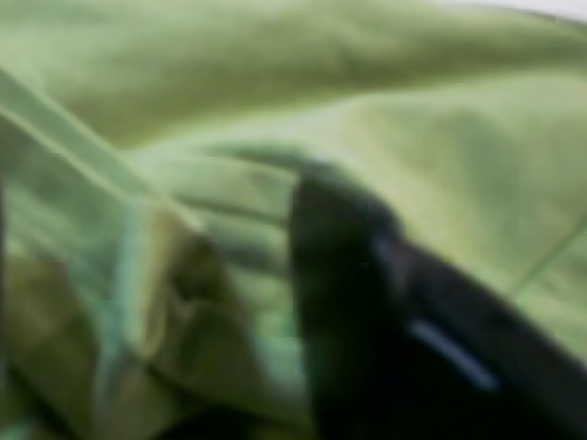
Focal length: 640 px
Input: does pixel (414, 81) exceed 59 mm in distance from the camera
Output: yep
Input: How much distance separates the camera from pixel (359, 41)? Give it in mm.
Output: 139 mm
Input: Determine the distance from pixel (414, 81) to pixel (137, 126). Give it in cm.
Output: 5.7 cm
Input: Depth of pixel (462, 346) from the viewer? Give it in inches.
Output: 3.0 in
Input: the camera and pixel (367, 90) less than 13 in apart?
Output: yep
